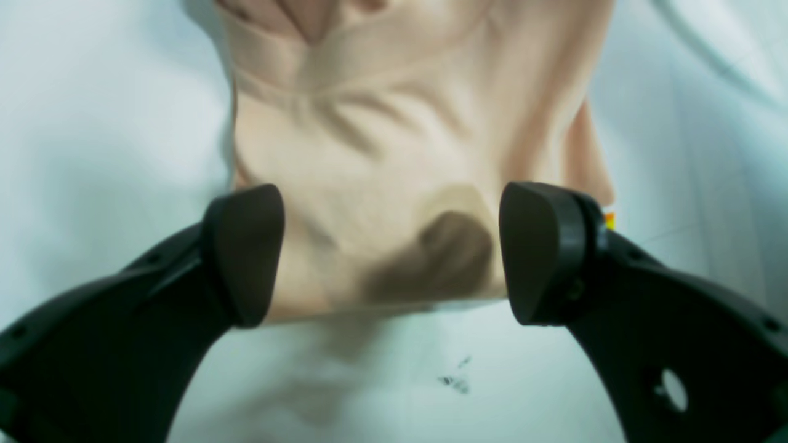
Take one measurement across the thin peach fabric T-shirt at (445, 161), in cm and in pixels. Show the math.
True size ≈ 17.3 cm
Edge pixels: (236, 161), (603, 161)
Size in pixels = 603 - 236 = 367 px
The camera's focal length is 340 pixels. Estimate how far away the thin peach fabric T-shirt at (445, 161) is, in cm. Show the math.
Depth = focal length · true size / size in pixels = 340 · 17.3 / 367 = 16.0 cm
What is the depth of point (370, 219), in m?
0.151
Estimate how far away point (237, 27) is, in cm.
15.8
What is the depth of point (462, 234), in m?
0.150
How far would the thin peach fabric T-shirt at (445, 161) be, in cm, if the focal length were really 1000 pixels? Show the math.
Depth = focal length · true size / size in pixels = 1000 · 17.3 / 367 = 47.1 cm
